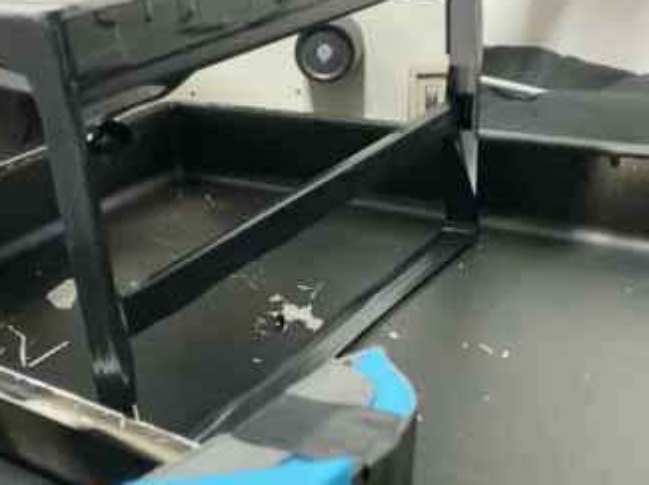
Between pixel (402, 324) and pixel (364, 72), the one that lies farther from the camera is pixel (364, 72).
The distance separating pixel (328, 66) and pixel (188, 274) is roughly 303 millimeters.
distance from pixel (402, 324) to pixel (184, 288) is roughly 121 millimeters
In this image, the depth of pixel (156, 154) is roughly 536 millimeters.
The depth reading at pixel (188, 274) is 276 millimeters.
